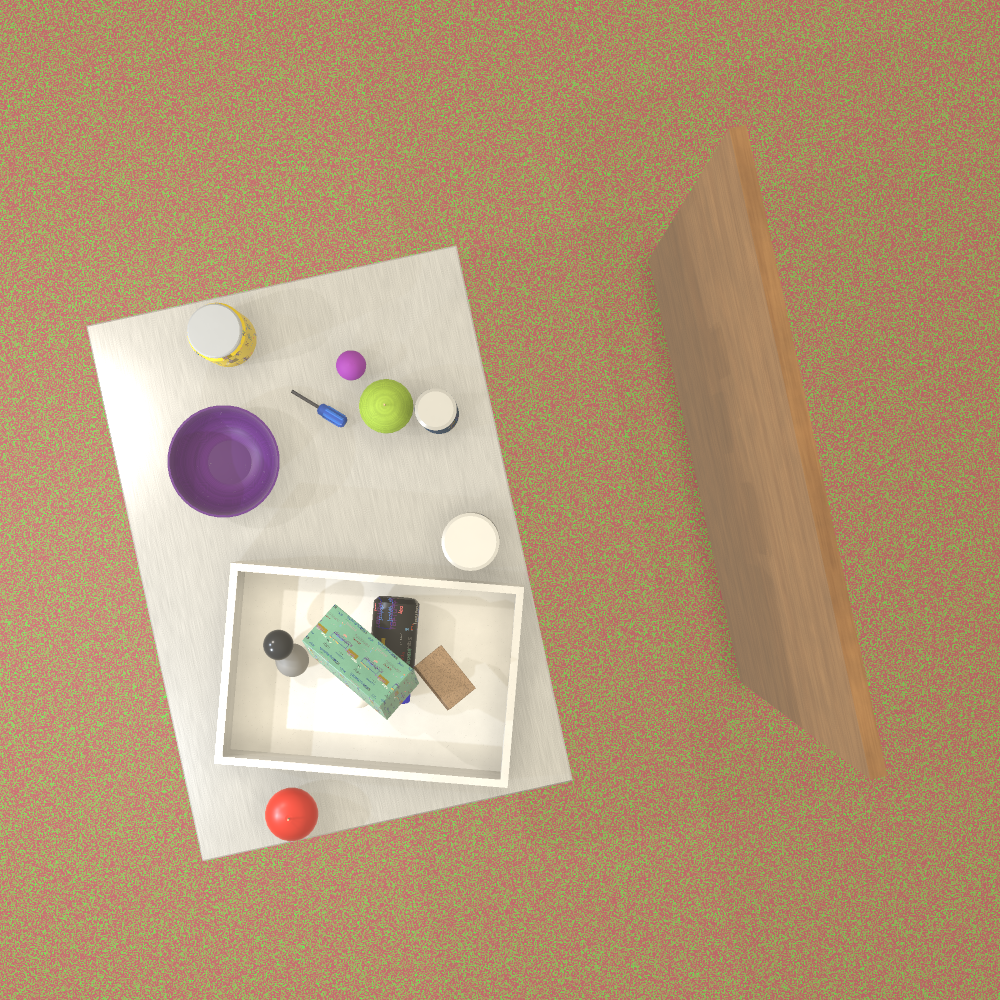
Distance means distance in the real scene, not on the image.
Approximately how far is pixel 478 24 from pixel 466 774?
1426 millimetres

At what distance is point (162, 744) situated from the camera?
3194 mm

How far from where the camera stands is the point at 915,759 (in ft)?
10.480

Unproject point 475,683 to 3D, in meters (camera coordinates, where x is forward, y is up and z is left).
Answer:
(2.449, -0.244, 0.033)

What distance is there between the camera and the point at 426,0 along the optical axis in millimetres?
3195

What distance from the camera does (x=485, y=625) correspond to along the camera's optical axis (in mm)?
2449

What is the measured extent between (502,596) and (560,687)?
777mm

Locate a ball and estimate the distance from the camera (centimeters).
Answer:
(294, 662), 240.6 centimeters

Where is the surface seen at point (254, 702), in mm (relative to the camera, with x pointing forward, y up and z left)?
(2449, -269, 326)

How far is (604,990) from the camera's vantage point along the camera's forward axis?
125.75 inches

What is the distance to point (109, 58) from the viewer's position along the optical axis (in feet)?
10.482

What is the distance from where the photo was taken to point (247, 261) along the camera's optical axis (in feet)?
10.481

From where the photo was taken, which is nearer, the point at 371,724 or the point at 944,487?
the point at 371,724

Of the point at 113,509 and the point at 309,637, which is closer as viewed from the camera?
the point at 309,637

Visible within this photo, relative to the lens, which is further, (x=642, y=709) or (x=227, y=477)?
(x=642, y=709)

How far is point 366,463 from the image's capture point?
245.2cm

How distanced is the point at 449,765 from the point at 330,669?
0.728 ft

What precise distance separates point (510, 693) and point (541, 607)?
0.822 metres
